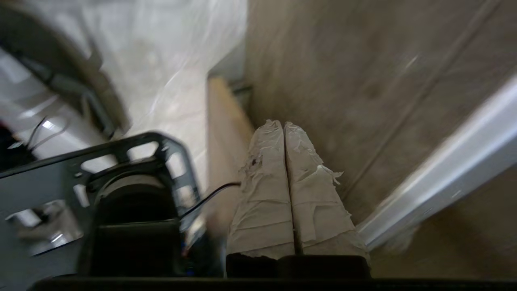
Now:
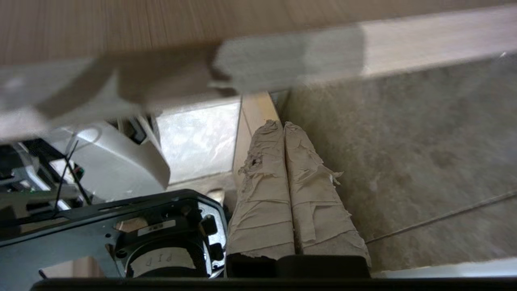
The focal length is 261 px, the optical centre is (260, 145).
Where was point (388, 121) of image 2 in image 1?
[330, 80]
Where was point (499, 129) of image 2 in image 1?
[401, 47]
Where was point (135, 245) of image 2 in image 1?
[105, 178]
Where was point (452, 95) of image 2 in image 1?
[367, 35]
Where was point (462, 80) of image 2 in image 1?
[370, 20]
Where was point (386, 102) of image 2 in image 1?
[325, 64]
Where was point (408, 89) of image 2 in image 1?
[338, 45]
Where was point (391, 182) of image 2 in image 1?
[344, 134]
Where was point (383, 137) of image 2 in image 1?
[329, 96]
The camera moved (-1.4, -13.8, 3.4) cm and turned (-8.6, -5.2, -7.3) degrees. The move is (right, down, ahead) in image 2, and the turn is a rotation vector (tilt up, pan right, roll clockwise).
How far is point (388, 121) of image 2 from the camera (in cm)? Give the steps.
In image 1: (330, 80)
Lens distortion: small
With the camera's turn undone = (330, 80) rotated by (8.6, 5.2, 7.3) degrees = (371, 46)
Disparity in y = 46 - 121 = -75 px
Pixels from centre = 46 - 145 = -99 px
Depth = (focal length * move down - pixels from centre * move ahead) / disparity = (261 * (-13.8) - (-99) * 3.4) / (-75) = (-3601.8 - (-336.6)) / (-75) = -3265.2 / (-75) = 43.5 cm
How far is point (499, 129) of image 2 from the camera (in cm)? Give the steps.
In image 1: (401, 47)
Lens distortion: small
With the camera's turn undone = (401, 47) rotated by (8.6, 5.2, 7.3) degrees = (460, 15)
Disparity in y = 15 - 129 = -114 px
Pixels from centre = 15 - 145 = -130 px
Depth = (focal length * move down - pixels from centre * move ahead) / disparity = (261 * (-13.8) - (-130) * 3.4) / (-114) = (-3601.8 - (-442)) / (-114) = -3159.8 / (-114) = 27.7 cm
